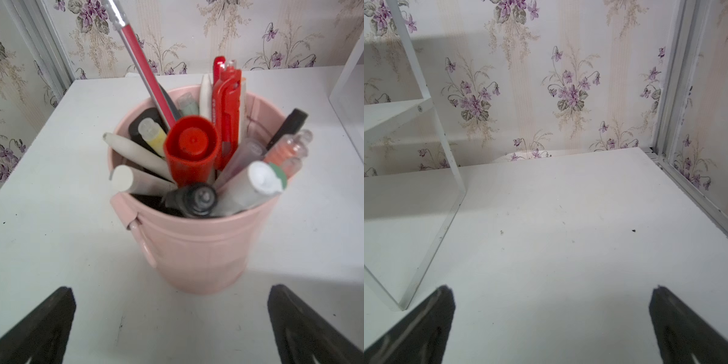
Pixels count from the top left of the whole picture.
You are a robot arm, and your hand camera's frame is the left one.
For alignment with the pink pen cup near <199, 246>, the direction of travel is right.
